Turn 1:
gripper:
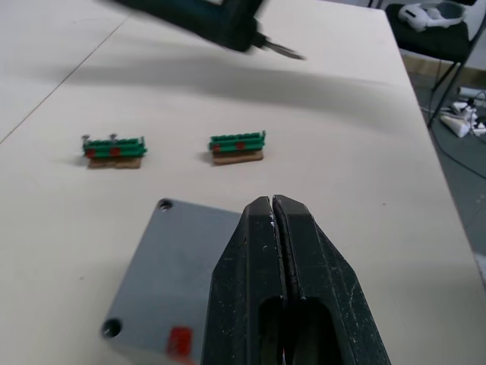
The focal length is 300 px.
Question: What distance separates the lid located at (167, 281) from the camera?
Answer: Approximately 12.2 centimetres

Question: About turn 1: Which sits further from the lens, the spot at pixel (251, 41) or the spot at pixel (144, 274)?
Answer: The spot at pixel (251, 41)

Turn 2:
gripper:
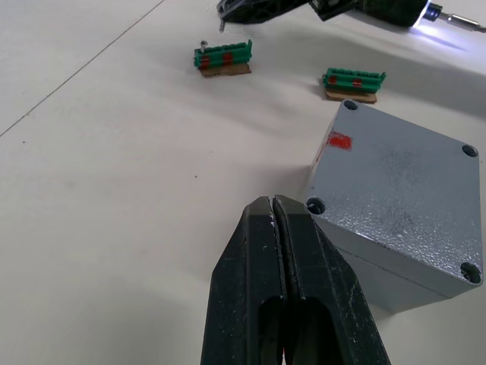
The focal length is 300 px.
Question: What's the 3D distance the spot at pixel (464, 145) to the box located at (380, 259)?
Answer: Approximately 7.4 centimetres

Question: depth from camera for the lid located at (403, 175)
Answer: Approximately 12.0 centimetres

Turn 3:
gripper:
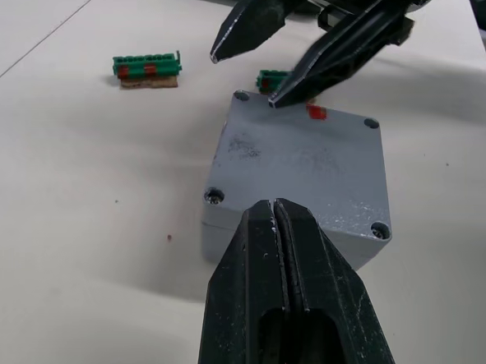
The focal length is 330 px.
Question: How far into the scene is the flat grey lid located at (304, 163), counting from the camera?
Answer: Approximately 13.5 centimetres

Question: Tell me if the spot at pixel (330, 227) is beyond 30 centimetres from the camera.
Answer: Nope

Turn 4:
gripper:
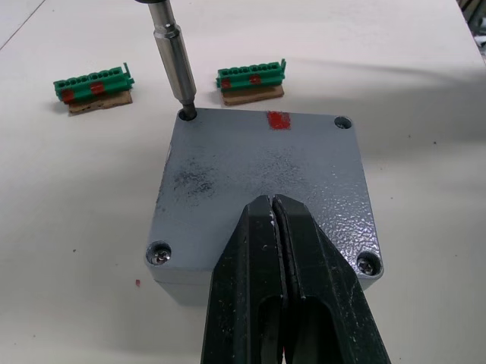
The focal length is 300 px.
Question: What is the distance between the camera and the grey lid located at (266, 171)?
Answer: Approximately 11.0 centimetres

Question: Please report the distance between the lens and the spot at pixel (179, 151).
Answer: Approximately 10.5 centimetres

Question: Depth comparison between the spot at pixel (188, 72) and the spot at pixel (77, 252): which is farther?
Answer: The spot at pixel (77, 252)

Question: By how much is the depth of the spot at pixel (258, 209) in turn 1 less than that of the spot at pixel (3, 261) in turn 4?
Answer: 4.9 centimetres

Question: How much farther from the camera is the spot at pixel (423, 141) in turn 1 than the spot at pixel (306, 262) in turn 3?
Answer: 21.4 centimetres

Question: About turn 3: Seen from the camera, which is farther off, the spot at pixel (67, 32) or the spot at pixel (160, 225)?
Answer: The spot at pixel (67, 32)

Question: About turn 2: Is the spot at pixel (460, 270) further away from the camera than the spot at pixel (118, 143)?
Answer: Nope

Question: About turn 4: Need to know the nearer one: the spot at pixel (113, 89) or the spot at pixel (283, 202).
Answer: The spot at pixel (283, 202)

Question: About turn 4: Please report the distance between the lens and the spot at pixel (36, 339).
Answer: Approximately 11.1 centimetres

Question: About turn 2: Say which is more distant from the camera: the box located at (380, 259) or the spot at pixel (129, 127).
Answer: The spot at pixel (129, 127)

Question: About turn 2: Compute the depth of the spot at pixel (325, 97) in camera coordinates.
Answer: Approximately 22.2 centimetres

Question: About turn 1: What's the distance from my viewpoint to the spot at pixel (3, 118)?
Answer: Approximately 25.3 centimetres

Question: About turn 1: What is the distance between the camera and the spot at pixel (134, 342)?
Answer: Approximately 10.7 centimetres

